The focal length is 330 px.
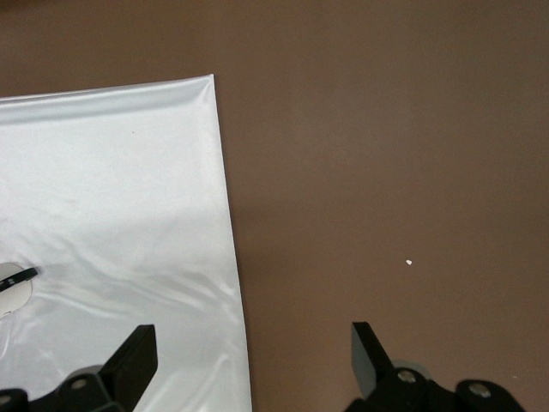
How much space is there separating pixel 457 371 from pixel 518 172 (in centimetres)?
37.3

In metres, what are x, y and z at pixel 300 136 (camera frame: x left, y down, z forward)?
(-0.041, -0.120, 0.566)

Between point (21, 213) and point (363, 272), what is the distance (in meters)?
0.61

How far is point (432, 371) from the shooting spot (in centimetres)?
60.7

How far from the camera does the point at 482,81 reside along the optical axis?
21.74 inches

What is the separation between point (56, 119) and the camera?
56.3 centimetres

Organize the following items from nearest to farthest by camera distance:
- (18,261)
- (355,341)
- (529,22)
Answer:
(355,341), (529,22), (18,261)

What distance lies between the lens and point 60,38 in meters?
0.55

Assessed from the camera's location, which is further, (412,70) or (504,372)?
(504,372)

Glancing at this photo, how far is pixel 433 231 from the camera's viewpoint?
1.902 feet

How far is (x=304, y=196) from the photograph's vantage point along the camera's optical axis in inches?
22.69

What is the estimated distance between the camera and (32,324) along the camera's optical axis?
1.977ft

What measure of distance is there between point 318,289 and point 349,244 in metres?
0.10

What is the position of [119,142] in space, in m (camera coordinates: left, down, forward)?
(0.269, -0.112, 0.567)

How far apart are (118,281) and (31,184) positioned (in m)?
0.23

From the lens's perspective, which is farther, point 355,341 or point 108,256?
point 108,256

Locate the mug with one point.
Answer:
[13,287]

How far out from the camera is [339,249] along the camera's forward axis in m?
0.58
